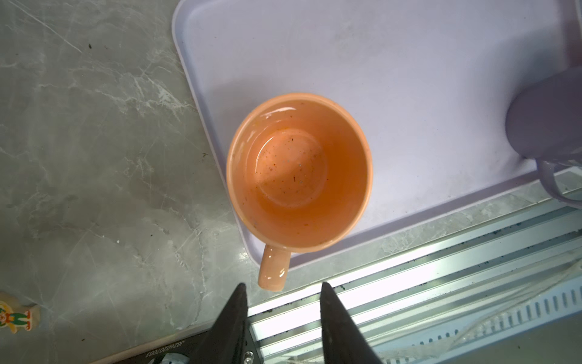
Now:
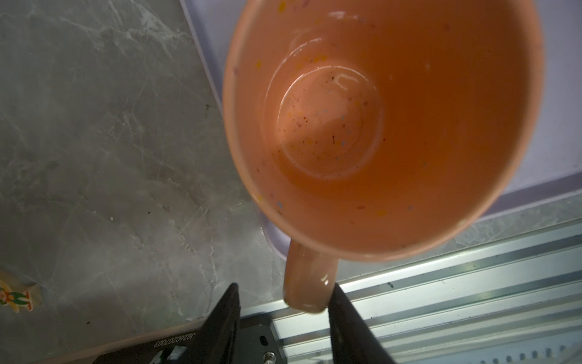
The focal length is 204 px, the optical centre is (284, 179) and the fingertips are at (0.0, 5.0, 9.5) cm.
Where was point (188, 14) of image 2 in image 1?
[195, 95]
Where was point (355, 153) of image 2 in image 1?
[308, 188]
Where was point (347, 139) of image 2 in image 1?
[303, 179]
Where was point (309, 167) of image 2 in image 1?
[278, 198]
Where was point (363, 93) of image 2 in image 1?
[313, 149]
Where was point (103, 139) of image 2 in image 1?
[119, 177]
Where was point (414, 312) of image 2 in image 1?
[360, 308]
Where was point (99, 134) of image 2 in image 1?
[116, 174]
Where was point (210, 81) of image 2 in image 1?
[208, 137]
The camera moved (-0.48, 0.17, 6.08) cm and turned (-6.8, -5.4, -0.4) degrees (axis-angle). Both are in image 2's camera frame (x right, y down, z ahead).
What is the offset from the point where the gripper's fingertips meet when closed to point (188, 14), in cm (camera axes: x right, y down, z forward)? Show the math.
Same point in image 1: (195, 95)
Lens distortion: small
Without the rotation = (195, 95) rotated by (6.8, 5.4, 0.4) degrees = (213, 68)
Parallax in y = 68 - 14 = 54 px
Pixels from centre = 68 - 179 = -111 px
Depth = (focal length * move down - pixels from centre * move ahead) / parallax = (204 * 0.17 - (-111) * 6.08) / 54 = (34.68 - (-674.88)) / 54 = 709.56 / 54 = 13.1 cm
Right of the camera ≈ -6.2 cm
Down from the camera ≈ -9.9 cm
Offset = (right, down, depth) - fingertips = (-6.2, -9.9, 13.1) - (0.0, 5.0, 9.5) = (-6.2, -14.9, 3.6) cm
Between the fingers? no
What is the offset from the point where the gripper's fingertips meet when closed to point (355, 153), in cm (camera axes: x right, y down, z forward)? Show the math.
Same point in image 1: (308, 188)
Lens distortion: small
Without the rotation = (308, 188) rotated by (6.8, 5.4, 0.4) degrees = (328, 164)
Parallax in x = 328 - 355 = -27 px
Pixels from centre = 328 - 284 = 44 px
Depth = (focal length * move right - pixels from centre * move ahead) / parallax = (204 * (-0.48) - 44 * 6.08) / (-27) = (-97.92 - 267.52) / (-27) = -365.44 / (-27) = 13.5 cm
Right of the camera = (x - centre x) * depth / focal length = (355 - 284) * 13.5 / 204 = 4.7 cm
Down from the camera = (y - centre y) * depth / focal length = (153 - 179) * 13.5 / 204 = -1.7 cm
Offset = (right, down, depth) - fingertips = (4.7, -1.7, 13.5) - (0.0, 5.0, 9.5) = (4.7, -6.7, 4.0) cm
Between the fingers? no
